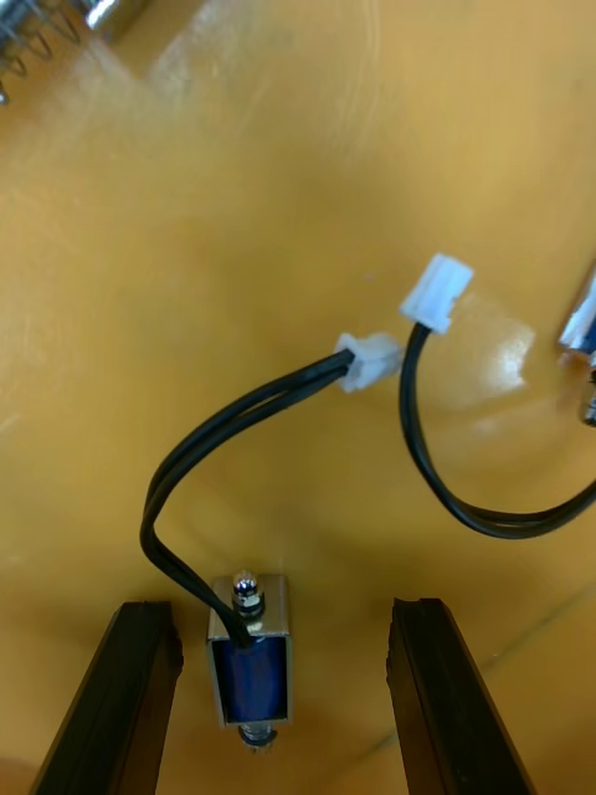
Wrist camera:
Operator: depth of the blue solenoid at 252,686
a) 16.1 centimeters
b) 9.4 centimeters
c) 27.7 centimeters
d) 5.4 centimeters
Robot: b) 9.4 centimeters
